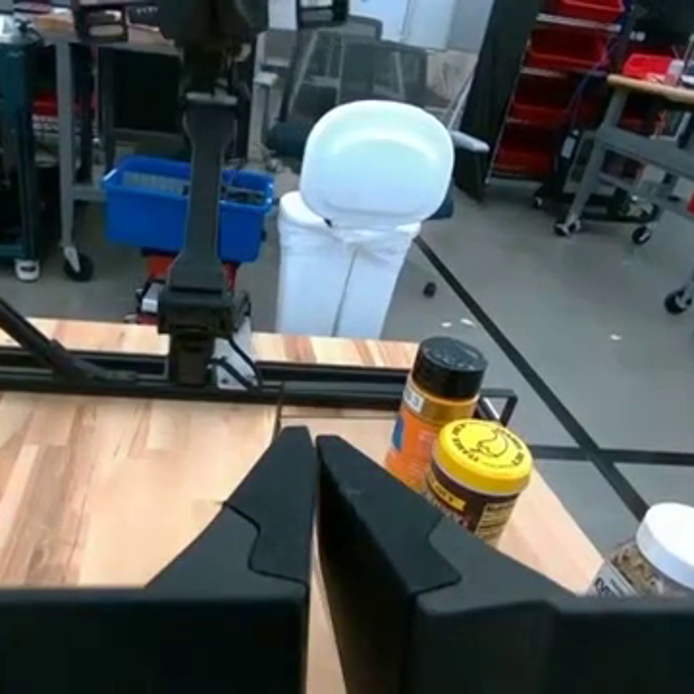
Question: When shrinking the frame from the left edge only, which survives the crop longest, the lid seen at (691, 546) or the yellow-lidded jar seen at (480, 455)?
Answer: the lid

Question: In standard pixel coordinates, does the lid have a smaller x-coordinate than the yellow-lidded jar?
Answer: no

